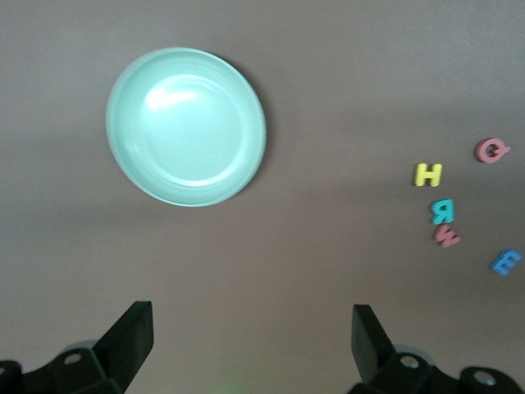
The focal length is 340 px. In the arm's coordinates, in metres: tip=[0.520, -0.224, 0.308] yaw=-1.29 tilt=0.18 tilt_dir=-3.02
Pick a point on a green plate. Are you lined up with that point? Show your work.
Green plate: at (187, 125)
Spot straight below the gripper: (273, 177)
Offset right in the image ≈ -0.112 m
Offset up in the image ≈ 0.073 m
Image right, in the arm's axes = (cos(yaw), sin(yaw)) = (cos(-1.29), sin(-1.29)) = (0.277, -0.961)
Image up, in the arm's axes = (-sin(yaw), cos(yaw)) = (0.961, 0.277)
Move = offset right × image right + offset up × image up = -0.112 × (0.277, -0.961) + 0.073 × (0.961, 0.277) = (0.039, 0.128) m
New position = tip + move = (0.520, -0.224) + (0.039, 0.128) = (0.559, -0.096) m
Length of the move = √(0.039² + 0.128²) = 0.134 m
Lined up (within 0.02 m)? 0.134 ≥ 0.02, so no
